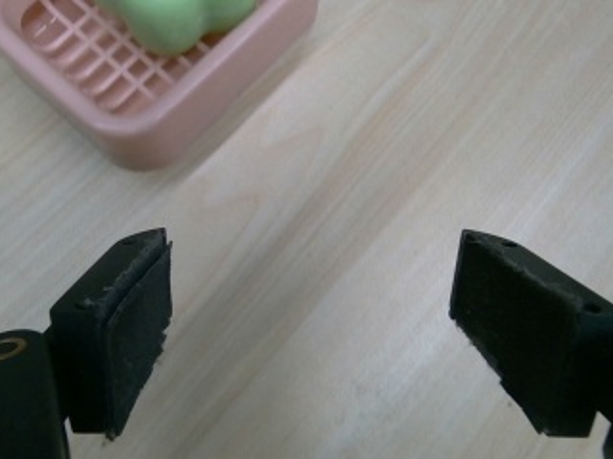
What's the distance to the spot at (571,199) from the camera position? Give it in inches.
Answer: 8 in
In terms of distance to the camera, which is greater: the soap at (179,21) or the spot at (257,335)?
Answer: the spot at (257,335)
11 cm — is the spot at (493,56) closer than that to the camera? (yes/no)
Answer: no
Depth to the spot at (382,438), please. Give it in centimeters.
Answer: 16 cm
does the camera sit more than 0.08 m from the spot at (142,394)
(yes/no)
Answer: yes
